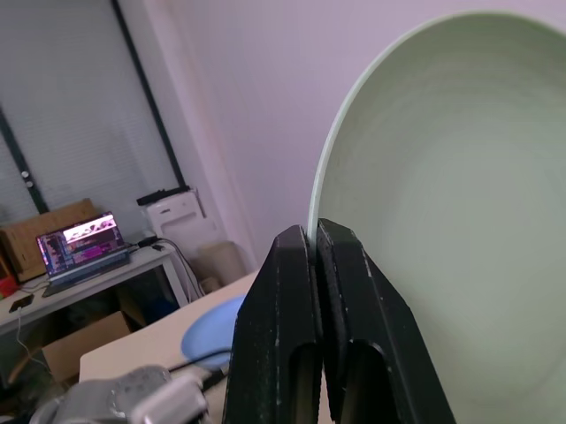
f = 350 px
The spot at pixel (563, 312) is how far from the camera? Use a full sentence.
Answer: The distance from the camera to the spot at pixel (563, 312) is 13.1 cm.
Could you check which is nearer to the camera, the spot at pixel (344, 329) or the spot at pixel (436, 151)? Use a full sentence.
Answer: Of the two, the spot at pixel (344, 329) and the spot at pixel (436, 151), the one nearest the camera is the spot at pixel (344, 329).
Can you tell how far the spot at pixel (404, 176) is from the camera? Use a full sentence.
Answer: The spot at pixel (404, 176) appears at a camera distance of 12.5 cm.
Is the spot at pixel (507, 29) more distant from the camera than 30 cm? (Y/N)
Answer: N
What's the straight distance from the spot at pixel (563, 312) over to the spot at pixel (404, 176)? Use a full sentence.
Answer: Taking depth into account, the spot at pixel (563, 312) and the spot at pixel (404, 176) are 8.2 cm apart.
Tell me how far into the scene the spot at pixel (496, 226) sits, measured from the camera. Use a full sentence.
Answer: Looking through the camera, the spot at pixel (496, 226) is about 13.5 cm away.
What's the z-distance of the spot at pixel (558, 104) from the camera? Use a full sentence.
Answer: From where the picture was taken, the spot at pixel (558, 104) is about 14.0 cm away.
